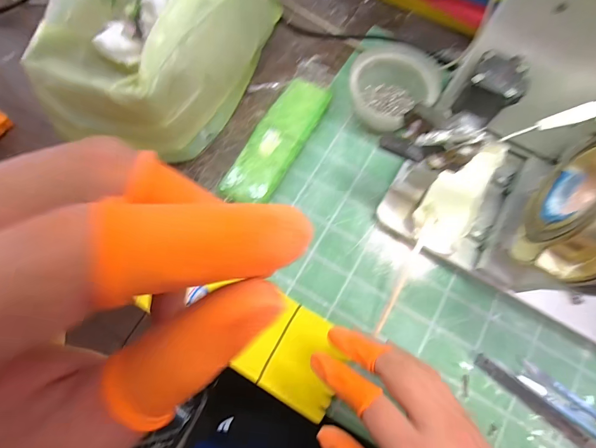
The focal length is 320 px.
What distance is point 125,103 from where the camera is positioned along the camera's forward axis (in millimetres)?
281

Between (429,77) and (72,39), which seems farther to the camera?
(429,77)

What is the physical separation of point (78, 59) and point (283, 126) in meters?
0.222

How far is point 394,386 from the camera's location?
0.688 feet

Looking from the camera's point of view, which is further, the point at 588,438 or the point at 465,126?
the point at 588,438

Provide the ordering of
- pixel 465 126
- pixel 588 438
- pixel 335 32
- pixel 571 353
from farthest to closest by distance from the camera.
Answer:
pixel 335 32, pixel 571 353, pixel 588 438, pixel 465 126

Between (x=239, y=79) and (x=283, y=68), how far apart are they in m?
0.074

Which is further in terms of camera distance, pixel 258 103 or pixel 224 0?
pixel 258 103

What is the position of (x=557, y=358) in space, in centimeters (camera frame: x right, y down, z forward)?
(26.0, 13.5, 32.0)

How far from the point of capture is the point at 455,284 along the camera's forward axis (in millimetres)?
343

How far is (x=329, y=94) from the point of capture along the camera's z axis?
403mm

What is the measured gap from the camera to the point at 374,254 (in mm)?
349

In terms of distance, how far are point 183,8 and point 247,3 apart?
0.078 m

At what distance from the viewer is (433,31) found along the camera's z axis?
0.437 metres

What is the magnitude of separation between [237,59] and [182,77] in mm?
88

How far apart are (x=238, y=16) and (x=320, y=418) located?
1.348 ft

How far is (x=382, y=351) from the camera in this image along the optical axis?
228 millimetres

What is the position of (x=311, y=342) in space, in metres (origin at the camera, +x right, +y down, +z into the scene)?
(0.013, 0.115, 0.310)

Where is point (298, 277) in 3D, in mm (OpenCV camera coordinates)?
(0, 57, 341)

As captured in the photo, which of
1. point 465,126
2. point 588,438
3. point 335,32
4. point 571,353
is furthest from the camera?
point 335,32

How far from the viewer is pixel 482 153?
0.331 meters

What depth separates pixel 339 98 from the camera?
15.93 inches

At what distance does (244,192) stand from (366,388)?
0.228 meters
